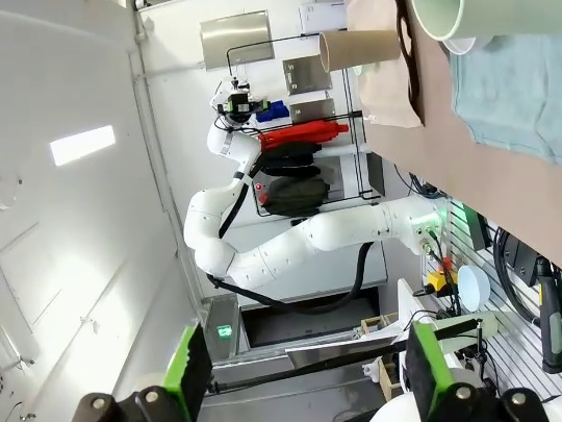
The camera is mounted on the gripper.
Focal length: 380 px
**Question:** Tell me: the spot at pixel (445,66) or the spot at pixel (331,89), which is nearer the camera?
**Answer:** The spot at pixel (445,66).

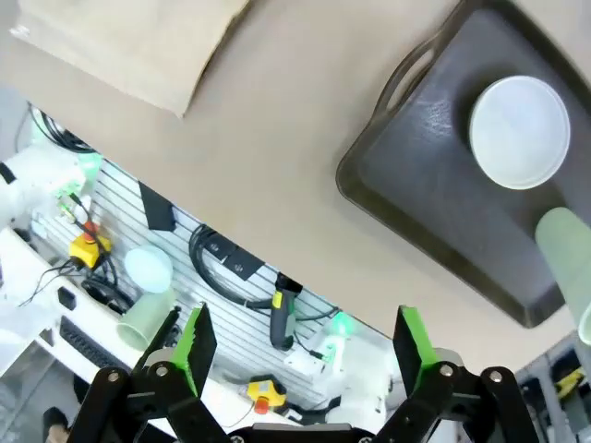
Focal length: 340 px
**Question:** Tell me: the spot at pixel (292,406) or the spot at pixel (304,151), which is nearer the camera?
**Answer:** The spot at pixel (304,151).

